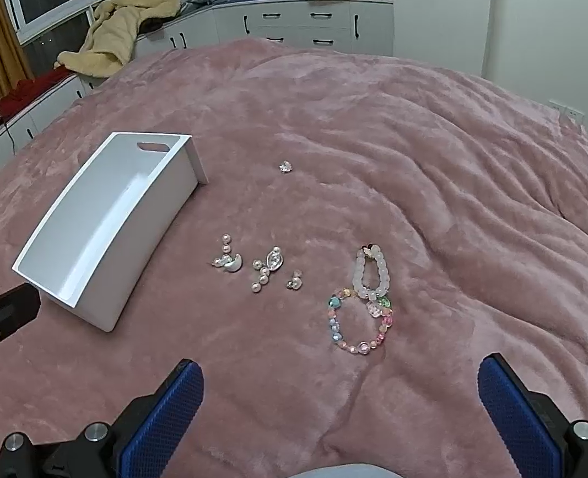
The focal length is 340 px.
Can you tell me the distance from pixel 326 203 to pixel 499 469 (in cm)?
37.2

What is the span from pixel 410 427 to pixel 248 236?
0.31 m

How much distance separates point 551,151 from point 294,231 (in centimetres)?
43.3

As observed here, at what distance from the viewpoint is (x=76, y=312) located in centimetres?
34.7

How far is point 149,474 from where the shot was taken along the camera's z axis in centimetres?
6.9

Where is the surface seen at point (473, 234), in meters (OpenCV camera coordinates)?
(0.214, -0.008, 0.366)

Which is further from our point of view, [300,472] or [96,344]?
[96,344]

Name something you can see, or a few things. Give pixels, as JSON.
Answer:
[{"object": "white bead bracelet", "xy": [373, 273]}, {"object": "small clear stone", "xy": [285, 166]}, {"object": "pastel bead bracelet", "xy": [359, 325]}]

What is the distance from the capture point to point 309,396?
29.3 centimetres

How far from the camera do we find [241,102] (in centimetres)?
70.1

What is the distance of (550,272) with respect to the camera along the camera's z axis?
0.966 feet

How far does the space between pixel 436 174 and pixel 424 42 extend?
987mm

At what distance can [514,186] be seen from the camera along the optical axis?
406 millimetres

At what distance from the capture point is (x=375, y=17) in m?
1.41

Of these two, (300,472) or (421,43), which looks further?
(421,43)

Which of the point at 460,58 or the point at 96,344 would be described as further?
the point at 460,58

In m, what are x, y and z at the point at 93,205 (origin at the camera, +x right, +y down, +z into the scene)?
(-0.344, -0.060, 0.505)

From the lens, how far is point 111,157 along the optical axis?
1.691ft
